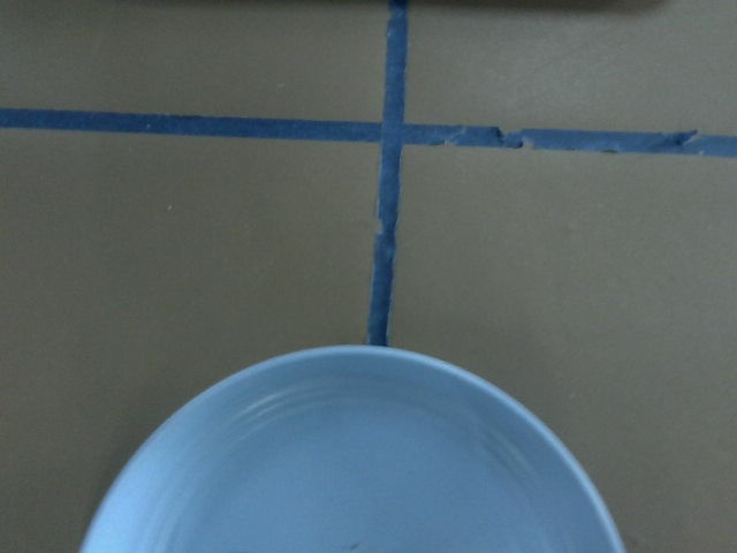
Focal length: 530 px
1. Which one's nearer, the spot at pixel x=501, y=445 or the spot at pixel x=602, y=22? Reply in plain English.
It's the spot at pixel x=501, y=445.
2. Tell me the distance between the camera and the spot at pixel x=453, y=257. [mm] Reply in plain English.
It's roughly 231 millimetres from the lens.
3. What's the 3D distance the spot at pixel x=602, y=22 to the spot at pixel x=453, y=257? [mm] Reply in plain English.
Looks like 133 millimetres.
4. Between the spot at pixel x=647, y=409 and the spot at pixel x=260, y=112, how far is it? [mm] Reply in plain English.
They're about 211 millimetres apart.
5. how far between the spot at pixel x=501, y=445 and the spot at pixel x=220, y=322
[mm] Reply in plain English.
Best guess: 126 millimetres.
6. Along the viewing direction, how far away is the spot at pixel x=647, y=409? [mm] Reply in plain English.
Roughly 217 millimetres.
